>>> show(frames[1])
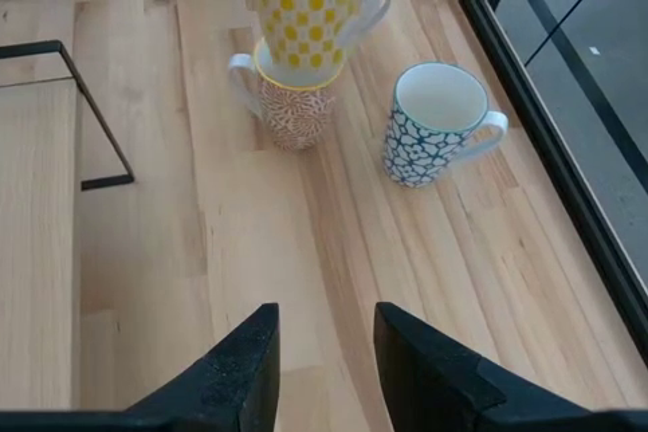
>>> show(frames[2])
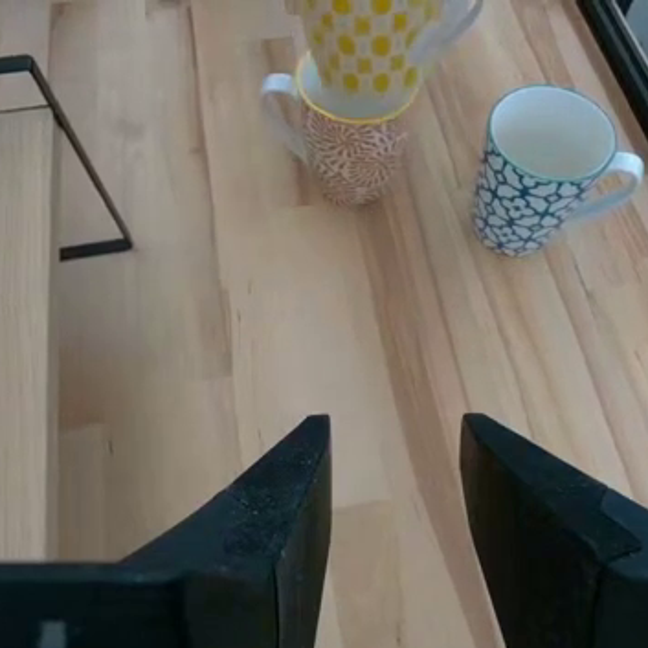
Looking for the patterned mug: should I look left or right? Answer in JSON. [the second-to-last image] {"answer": "right"}
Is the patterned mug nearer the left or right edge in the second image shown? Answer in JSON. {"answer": "right"}
